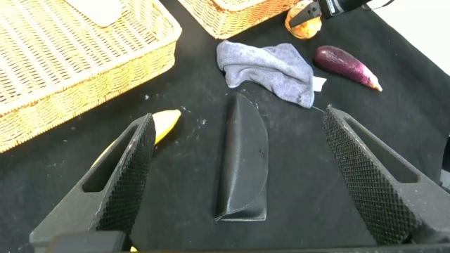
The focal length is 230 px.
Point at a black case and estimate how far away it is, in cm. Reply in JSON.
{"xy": [245, 165], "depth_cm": 29.2}
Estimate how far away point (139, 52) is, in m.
0.285
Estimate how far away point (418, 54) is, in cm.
61.8
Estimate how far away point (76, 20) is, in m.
0.351
